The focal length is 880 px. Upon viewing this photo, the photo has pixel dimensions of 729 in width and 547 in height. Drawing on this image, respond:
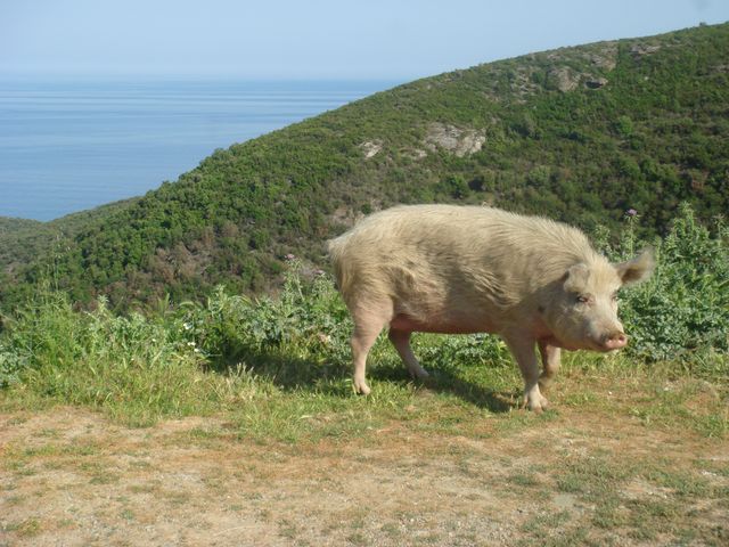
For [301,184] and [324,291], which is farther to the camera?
[301,184]

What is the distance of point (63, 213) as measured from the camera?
135ft

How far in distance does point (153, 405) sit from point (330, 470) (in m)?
1.61

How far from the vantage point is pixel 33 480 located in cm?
446

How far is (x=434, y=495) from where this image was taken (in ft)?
14.1

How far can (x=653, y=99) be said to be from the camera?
34.9 meters

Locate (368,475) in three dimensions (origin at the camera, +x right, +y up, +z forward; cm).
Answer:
(2, -105, 458)

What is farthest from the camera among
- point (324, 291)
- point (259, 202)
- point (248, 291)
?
point (259, 202)

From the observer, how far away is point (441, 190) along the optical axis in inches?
1156

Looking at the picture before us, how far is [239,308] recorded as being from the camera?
7445 millimetres

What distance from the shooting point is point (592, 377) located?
260 inches

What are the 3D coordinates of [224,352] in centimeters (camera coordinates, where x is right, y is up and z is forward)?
(-112, -63, 707)

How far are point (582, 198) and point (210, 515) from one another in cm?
2247

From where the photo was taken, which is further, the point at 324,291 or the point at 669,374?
the point at 324,291

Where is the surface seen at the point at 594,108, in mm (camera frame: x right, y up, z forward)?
(9400, 6741, 36125)

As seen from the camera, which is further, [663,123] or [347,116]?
[347,116]

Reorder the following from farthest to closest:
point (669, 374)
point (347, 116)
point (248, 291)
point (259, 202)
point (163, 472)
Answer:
point (347, 116)
point (259, 202)
point (248, 291)
point (669, 374)
point (163, 472)

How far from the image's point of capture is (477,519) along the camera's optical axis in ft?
13.0

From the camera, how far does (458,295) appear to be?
239 inches

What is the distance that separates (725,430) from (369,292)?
2.43 m

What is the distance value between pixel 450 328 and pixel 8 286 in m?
10.7

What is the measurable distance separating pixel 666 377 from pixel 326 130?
101 ft

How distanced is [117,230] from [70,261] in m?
4.55
